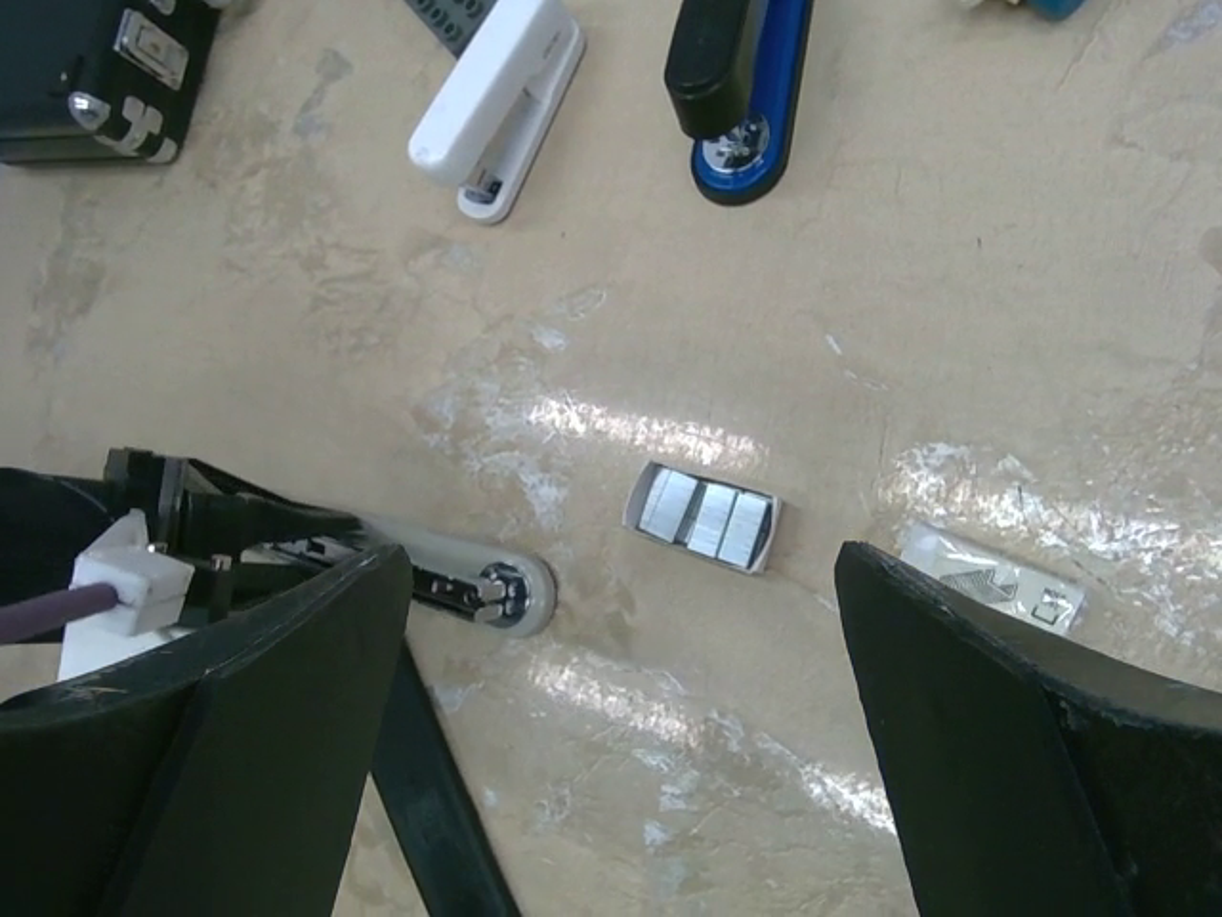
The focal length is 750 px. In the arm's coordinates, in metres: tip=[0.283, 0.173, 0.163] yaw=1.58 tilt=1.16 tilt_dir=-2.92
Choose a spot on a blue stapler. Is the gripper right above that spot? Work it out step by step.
Blue stapler: pixel (736, 86)
Spot straight below the gripper: (797, 601)
Gap right in the picture ≈ 0.004 m
Gap up in the picture ≈ 0.177 m
Picture right, in the arm's axes = (cos(yaw), sin(yaw)) = (cos(1.58), sin(1.58)) = (-0.009, 1.000)
Picture up, in the arm's axes = (-sin(yaw), cos(yaw)) = (-1.000, -0.009)
Move = gap right × picture right + gap up × picture up = 0.004 × (-0.009, 1.000) + 0.177 × (-1.000, -0.009) = (-0.177, 0.002) m
Goal = tip + move = (0.283, 0.173) + (-0.177, 0.002) = (0.106, 0.175) m
Distance to move = √((-0.177)² + 0.002²) = 0.177 m
Lined up (within 0.02 m)? 0.177 ≥ 0.02, so no
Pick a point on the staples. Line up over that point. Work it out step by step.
Staples: pixel (705, 518)
Spot straight below the gripper: (797, 601)
Gap right in the picture ≈ -0.030 m
Gap up in the picture ≈ 0.031 m
Picture right, in the arm's axes = (cos(yaw), sin(yaw)) = (cos(1.58), sin(1.58)) = (-0.009, 1.000)
Picture up, in the arm's axes = (-sin(yaw), cos(yaw)) = (-1.000, -0.009)
Move = gap right × picture right + gap up × picture up = -0.030 × (-0.009, 1.000) + 0.031 × (-1.000, -0.009) = (-0.031, -0.030) m
Goal = tip + move = (0.283, 0.173) + (-0.031, -0.030) = (0.252, 0.143) m
Distance to move = √((-0.031)² + (-0.030)²) = 0.043 m
Lined up already (within 0.02 m)? 0.043 ≥ 0.02, so no
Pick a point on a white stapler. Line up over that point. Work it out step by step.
White stapler: pixel (501, 106)
Spot straight below the gripper: (797, 601)
Gap right in the picture ≈ -0.107 m
Gap up in the picture ≈ 0.217 m
Picture right, in the arm's axes = (cos(yaw), sin(yaw)) = (cos(1.58), sin(1.58)) = (-0.009, 1.000)
Picture up, in the arm's axes = (-sin(yaw), cos(yaw)) = (-1.000, -0.009)
Move = gap right × picture right + gap up × picture up = -0.107 × (-0.009, 1.000) + 0.217 × (-1.000, -0.009) = (-0.216, -0.109) m
Goal = tip + move = (0.283, 0.173) + (-0.216, -0.109) = (0.067, 0.064) m
Distance to move = √((-0.216)² + (-0.109)²) = 0.242 m
Lined up already (within 0.02 m)? 0.242 ≥ 0.02, so no
